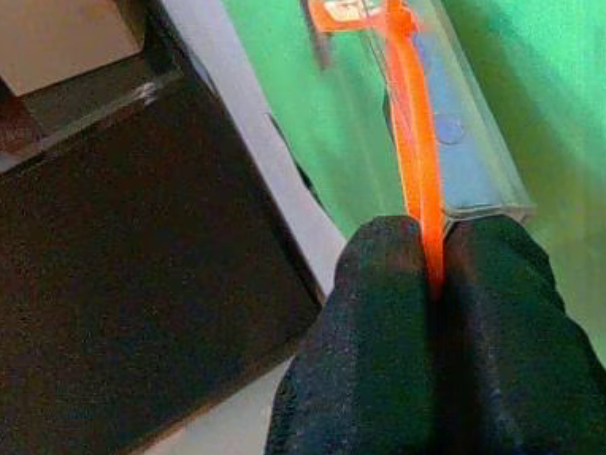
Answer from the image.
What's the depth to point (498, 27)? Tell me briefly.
Close to 4.6 inches.
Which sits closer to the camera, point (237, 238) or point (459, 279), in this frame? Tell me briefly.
The closer one is point (459, 279).
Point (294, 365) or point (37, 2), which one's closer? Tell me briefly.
Point (294, 365), I think.
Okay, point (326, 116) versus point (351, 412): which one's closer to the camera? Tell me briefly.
Point (351, 412) is closest.
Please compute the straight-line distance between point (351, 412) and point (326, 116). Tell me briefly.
Roughly 10.5 inches.
